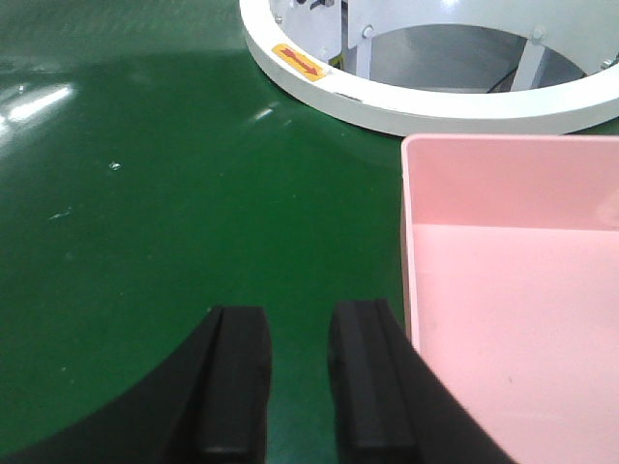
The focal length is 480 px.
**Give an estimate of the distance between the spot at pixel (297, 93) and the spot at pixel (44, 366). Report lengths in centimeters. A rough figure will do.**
approx. 36 centimeters

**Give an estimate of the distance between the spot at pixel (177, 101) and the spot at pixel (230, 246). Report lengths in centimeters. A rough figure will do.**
approx. 24 centimeters

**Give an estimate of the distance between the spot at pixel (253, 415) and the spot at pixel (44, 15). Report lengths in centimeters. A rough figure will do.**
approx. 86 centimeters

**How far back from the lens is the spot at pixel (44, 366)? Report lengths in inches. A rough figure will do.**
approx. 15 inches

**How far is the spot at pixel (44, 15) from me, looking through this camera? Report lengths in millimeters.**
approx. 759 millimeters

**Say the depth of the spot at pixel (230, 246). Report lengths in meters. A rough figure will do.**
approx. 0.44 meters

